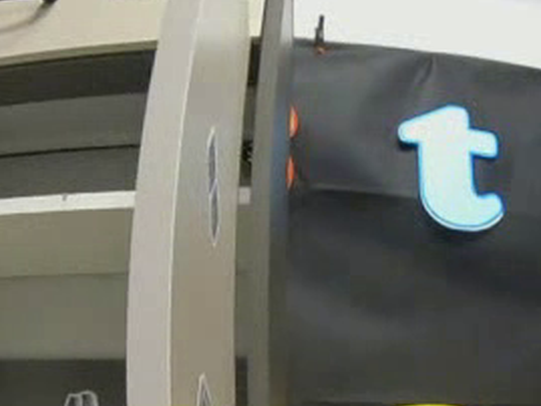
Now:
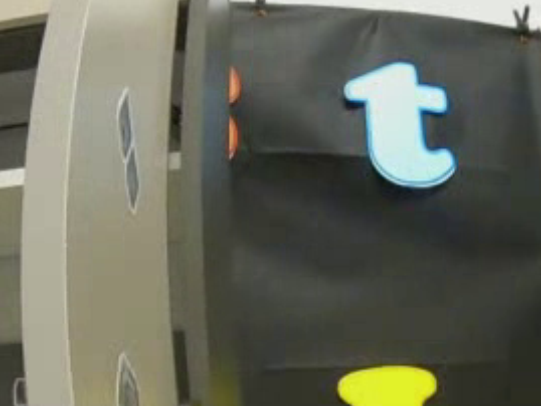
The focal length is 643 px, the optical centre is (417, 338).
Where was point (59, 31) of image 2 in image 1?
[168, 60]
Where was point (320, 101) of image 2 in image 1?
[374, 141]
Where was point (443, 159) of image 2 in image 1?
[492, 204]
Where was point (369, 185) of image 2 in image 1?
[419, 227]
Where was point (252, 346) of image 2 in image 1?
[299, 378]
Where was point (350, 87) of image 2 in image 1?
[404, 128]
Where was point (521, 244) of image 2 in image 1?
out of view
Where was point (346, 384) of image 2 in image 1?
out of view
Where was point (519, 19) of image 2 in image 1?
out of view
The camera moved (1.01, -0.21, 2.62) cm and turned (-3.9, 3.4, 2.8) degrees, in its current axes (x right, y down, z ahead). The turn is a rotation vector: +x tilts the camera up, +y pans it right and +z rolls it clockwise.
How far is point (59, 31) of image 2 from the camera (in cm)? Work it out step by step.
Match in image 1: (168, 60)
Lens distortion: too large to triangulate
Depth by eye ≈ 17.2 cm
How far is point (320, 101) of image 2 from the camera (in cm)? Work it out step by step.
Match in image 1: (374, 141)
Lens distortion: too large to triangulate
Depth by eye ≈ 107.5 cm
